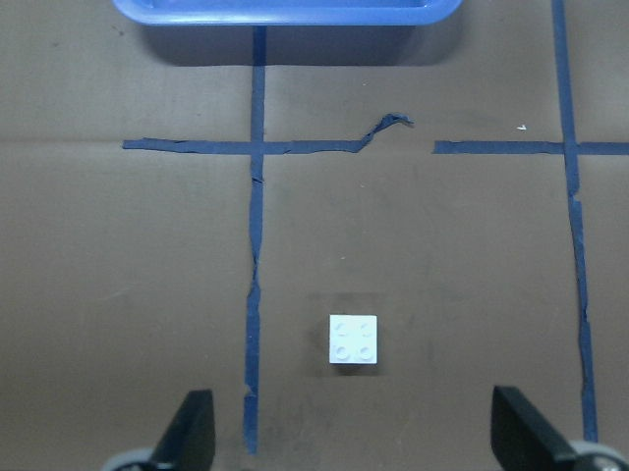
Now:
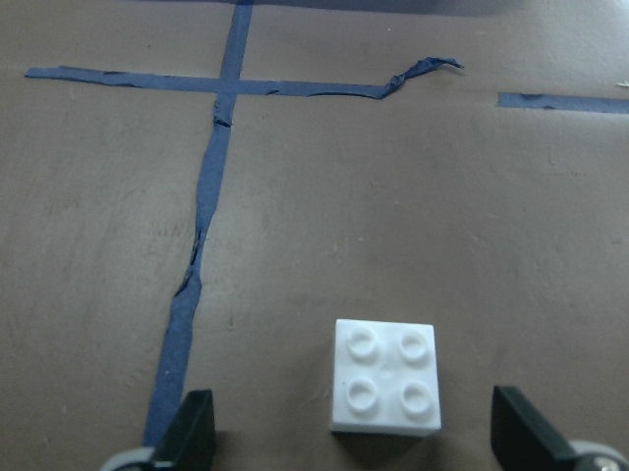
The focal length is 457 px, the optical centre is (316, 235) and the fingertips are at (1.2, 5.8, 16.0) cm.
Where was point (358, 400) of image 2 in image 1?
[340, 354]
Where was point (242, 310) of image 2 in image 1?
[283, 303]
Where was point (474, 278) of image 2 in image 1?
[404, 278]
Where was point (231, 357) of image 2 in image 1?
[280, 328]
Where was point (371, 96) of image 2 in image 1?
[351, 151]
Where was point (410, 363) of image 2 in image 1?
[364, 335]
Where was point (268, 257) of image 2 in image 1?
[294, 272]
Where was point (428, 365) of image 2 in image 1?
[372, 336]
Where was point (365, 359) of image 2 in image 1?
[343, 335]
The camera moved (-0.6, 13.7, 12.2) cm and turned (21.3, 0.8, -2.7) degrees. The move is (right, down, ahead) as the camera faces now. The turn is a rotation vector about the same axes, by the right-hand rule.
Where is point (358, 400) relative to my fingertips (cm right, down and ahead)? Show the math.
Same point in image 1: (340, 354)
Lens distortion: small
Without the rotation = (340, 354) rotated by (-21.3, -0.8, 2.7) degrees = (326, 567)
Parallax in y = 567 − 400 = 167 px
Pixels from centre = 567 − 235 = 332 px
Depth = (focal length × move down − pixels from centre × move ahead) / parallax = (457 × 13.7 − 332 × 12.2) / 167 = (6260.9 − 4050.4) / 167 = 2210.5 / 167 = 13.2 cm
Right of the camera = (x − centre x) × depth / focal length = (358 − 316) × 13.2 / 457 = 1.2 cm
Down from the camera = (y − centre y) × depth / focal length = (400 − 235) × 13.2 / 457 = 4.8 cm
From the fingertips = (right, down, depth) − fingertips = (1.2, 4.8, 13.2) − (1.2, 5.8, 16.0) = (0.0, -1.0, -2.8) cm
Between the fingers? maybe
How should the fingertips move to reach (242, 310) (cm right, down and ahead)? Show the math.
Same point in image 1: (283, 303)
Lens distortion: small
Without the rotation = (283, 303) rotated by (-21.3, -0.8, 2.7) degrees = (263, 494)
Parallax in y = 494 − 310 = 184 px
Pixels from centre = 494 − 235 = 259 px
Depth = (focal length × move down − pixels from centre × move ahead) / parallax = (457 × 13.7 − 259 × 12.2) / 184 = (6260.9 − 3159.8) / 184 = 3101.1 / 184 = 16.9 cm
Right of the camera = (x − centre x) × depth / focal length = (242 − 316) × 16.9 / 457 = -2.7 cm
Down from the camera = (y − centre y) × depth / focal length = (310 − 235) × 16.9 / 457 = 2.8 cm
From the fingertips = (right, down, depth) − fingertips = (-2.7, 2.8, 16.9) − (1.2, 5.8, 16.0) = (-3.9, -3.0, 0.9) cm
Between the fingers? no
